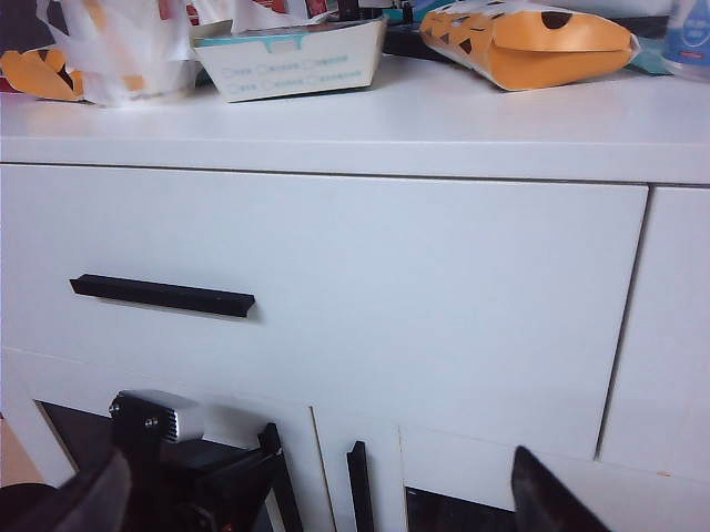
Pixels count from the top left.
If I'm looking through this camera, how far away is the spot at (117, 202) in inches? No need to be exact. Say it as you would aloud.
thirteen inches
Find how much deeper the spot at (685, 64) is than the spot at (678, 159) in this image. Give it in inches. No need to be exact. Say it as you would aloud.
three inches
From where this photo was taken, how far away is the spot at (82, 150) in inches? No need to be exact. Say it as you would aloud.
thirteen inches
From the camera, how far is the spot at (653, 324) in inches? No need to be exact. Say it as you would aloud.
ten inches
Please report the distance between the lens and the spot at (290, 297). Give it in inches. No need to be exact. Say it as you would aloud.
thirteen inches
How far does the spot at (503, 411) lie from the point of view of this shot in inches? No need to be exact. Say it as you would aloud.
thirteen inches
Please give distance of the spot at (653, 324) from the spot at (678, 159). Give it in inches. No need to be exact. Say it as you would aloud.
three inches
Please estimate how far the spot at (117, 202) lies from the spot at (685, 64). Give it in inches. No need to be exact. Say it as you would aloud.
fourteen inches
